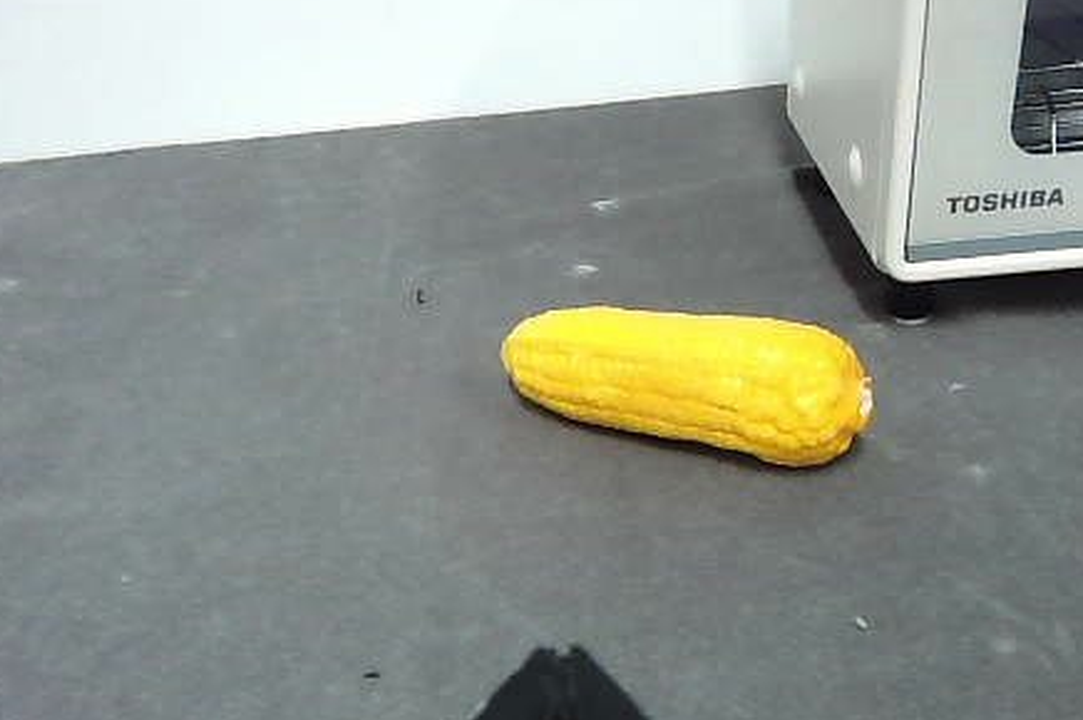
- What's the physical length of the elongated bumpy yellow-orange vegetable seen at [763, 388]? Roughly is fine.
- 13 centimetres
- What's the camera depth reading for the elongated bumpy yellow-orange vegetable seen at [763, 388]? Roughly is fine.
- 35 centimetres
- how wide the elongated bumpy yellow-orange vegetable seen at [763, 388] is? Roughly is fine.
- 4 centimetres
